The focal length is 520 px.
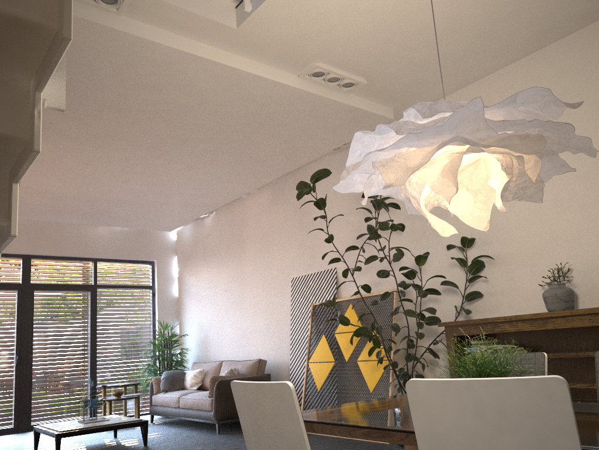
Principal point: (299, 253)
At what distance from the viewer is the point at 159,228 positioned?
32.2 ft

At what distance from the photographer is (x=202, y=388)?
27.3ft

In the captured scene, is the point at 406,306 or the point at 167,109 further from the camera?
the point at 406,306

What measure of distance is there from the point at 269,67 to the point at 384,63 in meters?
1.06

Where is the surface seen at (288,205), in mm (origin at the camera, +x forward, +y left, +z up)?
(7625, 168, 708)

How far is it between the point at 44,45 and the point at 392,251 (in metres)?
5.02

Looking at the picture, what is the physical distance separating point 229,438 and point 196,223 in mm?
4689

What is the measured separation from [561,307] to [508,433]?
326 cm

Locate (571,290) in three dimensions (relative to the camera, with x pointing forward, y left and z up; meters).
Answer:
(4.20, -2.20, -0.30)

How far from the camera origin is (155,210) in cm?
858

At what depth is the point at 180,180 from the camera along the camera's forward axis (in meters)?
7.20

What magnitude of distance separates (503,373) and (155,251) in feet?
29.5

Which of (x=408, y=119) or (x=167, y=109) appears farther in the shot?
(x=167, y=109)

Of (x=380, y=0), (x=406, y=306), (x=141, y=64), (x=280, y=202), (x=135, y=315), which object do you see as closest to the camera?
(x=380, y=0)

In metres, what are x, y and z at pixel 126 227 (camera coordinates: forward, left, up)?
(9.55, 3.19, 0.48)

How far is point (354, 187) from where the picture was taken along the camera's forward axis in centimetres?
240

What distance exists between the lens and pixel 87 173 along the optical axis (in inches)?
263

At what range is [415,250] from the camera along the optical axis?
5.72 metres

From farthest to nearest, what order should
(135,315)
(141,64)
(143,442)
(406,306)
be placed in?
(135,315) > (143,442) > (406,306) > (141,64)

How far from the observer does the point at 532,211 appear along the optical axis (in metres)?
4.70

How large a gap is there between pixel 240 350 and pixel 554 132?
6.99m

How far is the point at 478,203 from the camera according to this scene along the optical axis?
2100mm
